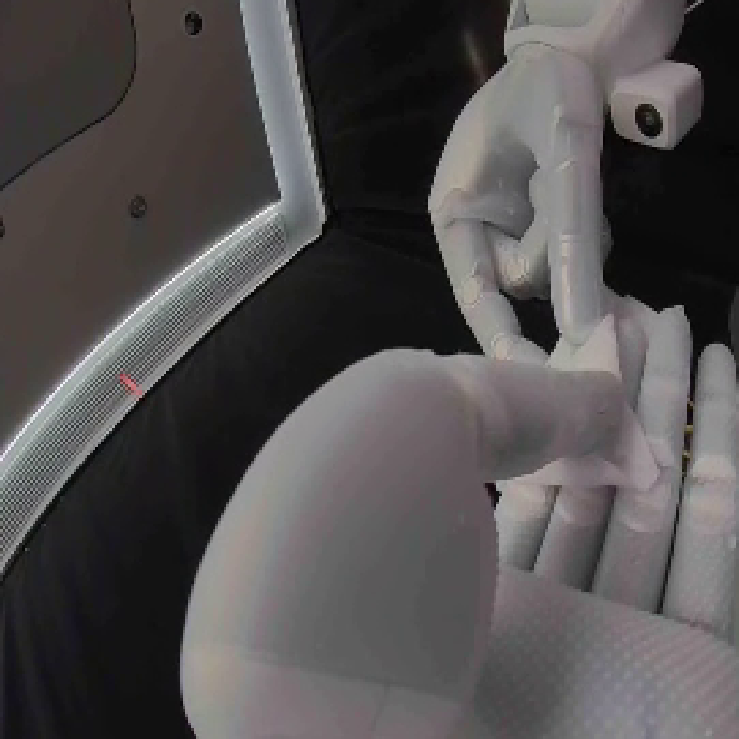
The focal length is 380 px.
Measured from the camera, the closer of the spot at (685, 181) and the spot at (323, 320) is the spot at (685, 181).
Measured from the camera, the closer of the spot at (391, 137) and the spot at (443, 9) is the spot at (443, 9).
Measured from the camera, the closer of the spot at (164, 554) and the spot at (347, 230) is the spot at (164, 554).
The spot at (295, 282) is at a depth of 147 centimetres.
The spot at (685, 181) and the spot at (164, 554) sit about 165 centimetres from each other.
